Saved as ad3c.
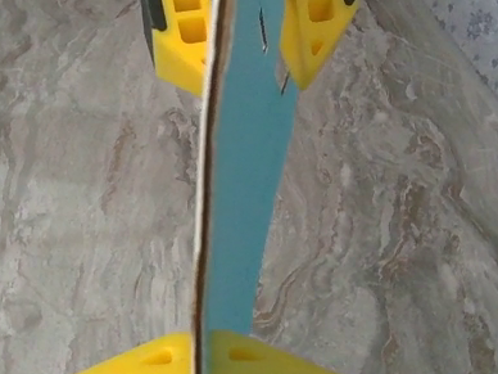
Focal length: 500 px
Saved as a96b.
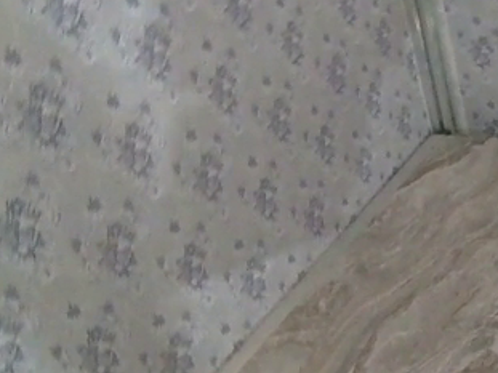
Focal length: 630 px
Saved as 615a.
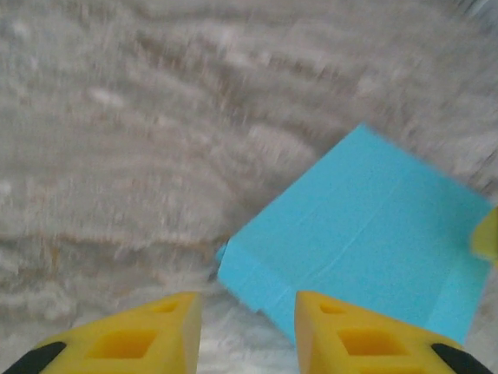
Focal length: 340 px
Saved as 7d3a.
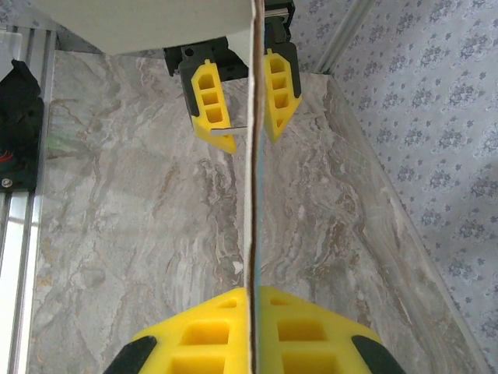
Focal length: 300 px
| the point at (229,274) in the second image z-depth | 65.8 cm |
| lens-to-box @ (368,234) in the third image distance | 25.3 cm |
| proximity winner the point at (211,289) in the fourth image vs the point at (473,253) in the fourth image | the point at (211,289) in the fourth image |
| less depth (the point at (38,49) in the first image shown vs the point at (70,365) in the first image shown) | the point at (70,365) in the first image shown |
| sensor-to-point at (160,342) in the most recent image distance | 6.2 cm |
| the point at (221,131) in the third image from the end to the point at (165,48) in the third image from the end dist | 10.0 cm |
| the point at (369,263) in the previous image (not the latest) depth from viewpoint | 23.7 cm |
